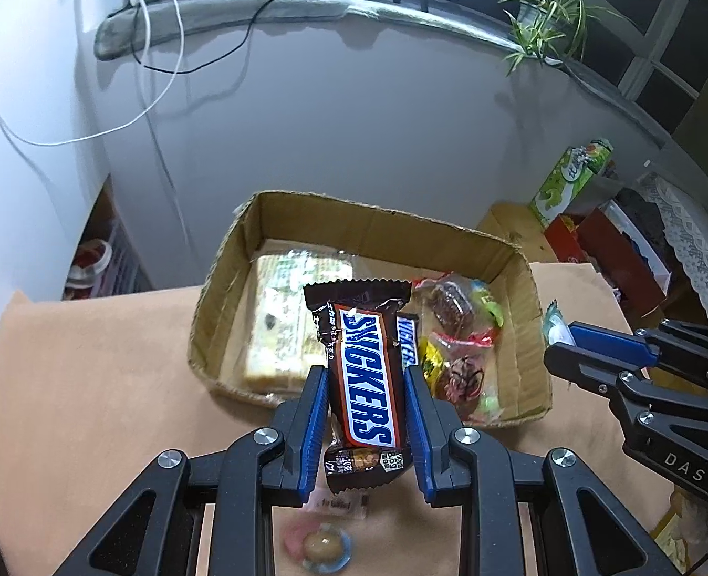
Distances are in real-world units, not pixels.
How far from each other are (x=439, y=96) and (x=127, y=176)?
2.177ft

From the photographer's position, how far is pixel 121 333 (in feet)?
0.752

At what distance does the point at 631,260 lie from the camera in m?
0.584

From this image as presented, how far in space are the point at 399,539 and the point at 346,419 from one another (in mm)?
166

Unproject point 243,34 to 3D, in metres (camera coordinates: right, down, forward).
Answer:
(-0.180, -0.403, 0.374)

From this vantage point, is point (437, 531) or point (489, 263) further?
point (489, 263)

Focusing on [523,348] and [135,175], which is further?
[135,175]

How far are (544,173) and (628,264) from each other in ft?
1.134

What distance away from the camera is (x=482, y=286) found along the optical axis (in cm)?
29.3

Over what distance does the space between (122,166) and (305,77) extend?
1.357ft

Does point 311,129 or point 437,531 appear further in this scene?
point 311,129

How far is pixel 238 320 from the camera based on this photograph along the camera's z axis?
255 mm

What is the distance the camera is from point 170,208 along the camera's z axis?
2.095ft

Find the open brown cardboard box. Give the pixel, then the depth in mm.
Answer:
[204,310], 200 mm

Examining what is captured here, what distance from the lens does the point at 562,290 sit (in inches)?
13.86

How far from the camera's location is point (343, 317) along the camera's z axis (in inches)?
4.69

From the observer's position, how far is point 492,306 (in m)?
0.279

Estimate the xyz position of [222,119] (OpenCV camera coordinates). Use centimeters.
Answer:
(-24.4, -30.9, 50.2)

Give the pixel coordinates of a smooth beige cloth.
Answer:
[83, 389]
